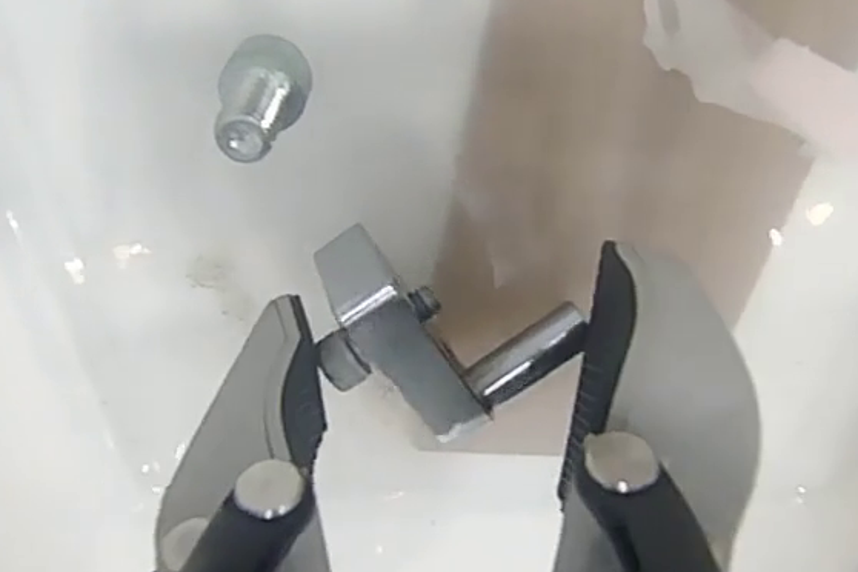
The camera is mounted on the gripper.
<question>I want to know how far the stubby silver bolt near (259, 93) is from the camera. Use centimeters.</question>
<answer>The camera is separated from the stubby silver bolt near (259, 93) by 11cm.</answer>
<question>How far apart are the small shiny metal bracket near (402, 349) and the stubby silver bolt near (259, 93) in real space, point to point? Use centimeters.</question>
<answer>The actual distance between the small shiny metal bracket near (402, 349) and the stubby silver bolt near (259, 93) is close to 5cm.</answer>
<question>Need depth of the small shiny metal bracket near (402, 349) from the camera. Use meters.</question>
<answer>In camera coordinates, the small shiny metal bracket near (402, 349) has a depth of 0.12m.</answer>
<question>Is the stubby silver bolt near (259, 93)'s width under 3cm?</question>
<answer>yes</answer>
